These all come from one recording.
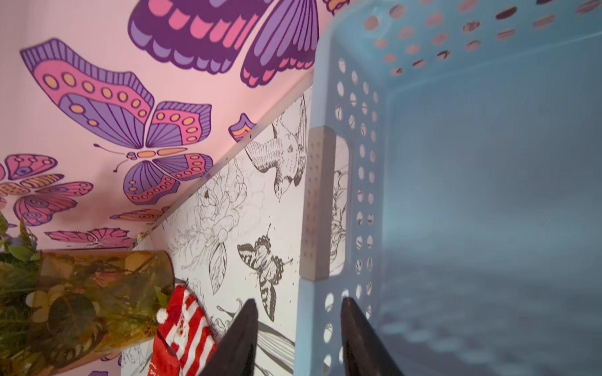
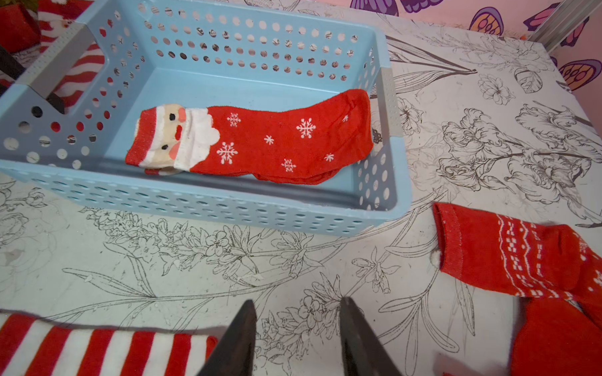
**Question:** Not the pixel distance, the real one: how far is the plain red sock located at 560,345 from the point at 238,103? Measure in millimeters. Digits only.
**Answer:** 385

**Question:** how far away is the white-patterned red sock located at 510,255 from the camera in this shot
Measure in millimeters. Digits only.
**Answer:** 228

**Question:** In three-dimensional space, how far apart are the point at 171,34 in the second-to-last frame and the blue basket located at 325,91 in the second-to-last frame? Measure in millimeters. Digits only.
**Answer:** 177

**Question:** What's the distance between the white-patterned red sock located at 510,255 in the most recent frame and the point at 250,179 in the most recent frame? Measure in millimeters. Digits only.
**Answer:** 271

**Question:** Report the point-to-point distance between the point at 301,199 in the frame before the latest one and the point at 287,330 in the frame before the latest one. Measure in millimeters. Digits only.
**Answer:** 123

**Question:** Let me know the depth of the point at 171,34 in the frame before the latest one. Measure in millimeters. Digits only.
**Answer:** 209

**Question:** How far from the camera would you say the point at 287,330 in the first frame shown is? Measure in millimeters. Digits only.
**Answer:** 226

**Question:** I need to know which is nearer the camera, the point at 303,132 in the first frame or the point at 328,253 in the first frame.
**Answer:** point at 328,253 in the first frame

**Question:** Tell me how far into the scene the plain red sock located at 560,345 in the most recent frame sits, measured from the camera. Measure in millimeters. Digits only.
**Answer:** 196

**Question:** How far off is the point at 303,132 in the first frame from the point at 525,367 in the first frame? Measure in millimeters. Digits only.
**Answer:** 226

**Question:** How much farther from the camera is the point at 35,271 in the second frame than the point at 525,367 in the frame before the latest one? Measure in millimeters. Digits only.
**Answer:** 65

